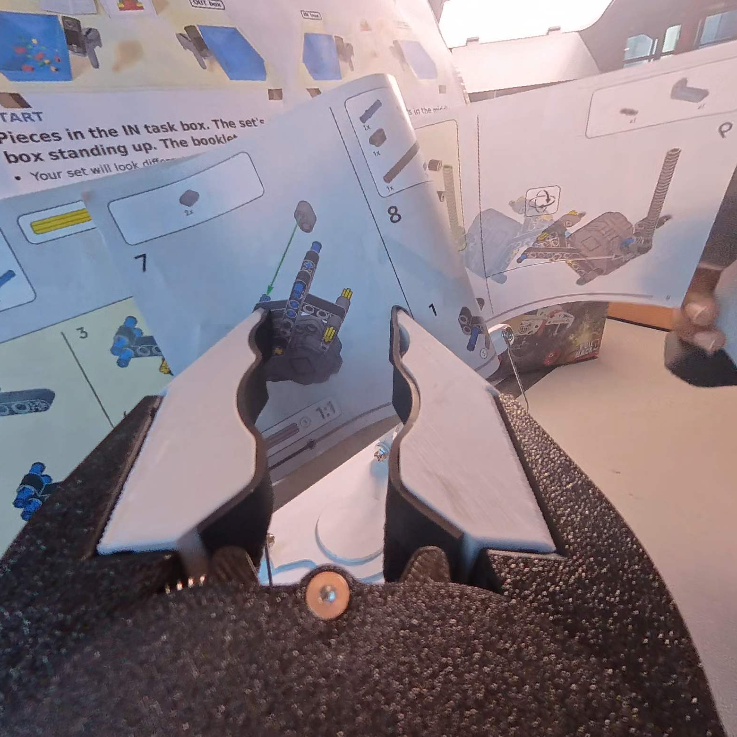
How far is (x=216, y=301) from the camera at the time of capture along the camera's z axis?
13.9 cm

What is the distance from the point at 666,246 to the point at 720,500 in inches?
9.86

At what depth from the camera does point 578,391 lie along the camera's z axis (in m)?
0.471

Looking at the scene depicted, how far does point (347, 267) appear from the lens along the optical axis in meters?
0.147

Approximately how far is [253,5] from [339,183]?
0.122m

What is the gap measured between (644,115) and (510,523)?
21.0 cm

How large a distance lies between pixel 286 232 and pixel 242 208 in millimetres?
18

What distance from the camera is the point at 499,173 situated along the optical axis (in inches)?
8.02

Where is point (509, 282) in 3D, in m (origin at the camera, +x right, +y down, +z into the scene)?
(0.079, -0.051, 0.226)

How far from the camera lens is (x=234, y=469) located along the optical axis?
0.241ft

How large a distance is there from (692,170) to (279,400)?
0.711 ft

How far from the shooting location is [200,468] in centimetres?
7.3

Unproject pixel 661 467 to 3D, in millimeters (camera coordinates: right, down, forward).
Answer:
(259, 87, 369)

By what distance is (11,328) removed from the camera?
0.113 m

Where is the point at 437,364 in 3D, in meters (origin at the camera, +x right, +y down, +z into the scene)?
(0.018, -0.001, 0.107)

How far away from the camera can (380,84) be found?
0.142m

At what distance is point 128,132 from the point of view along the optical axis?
0.139m

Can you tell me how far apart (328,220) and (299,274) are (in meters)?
0.023
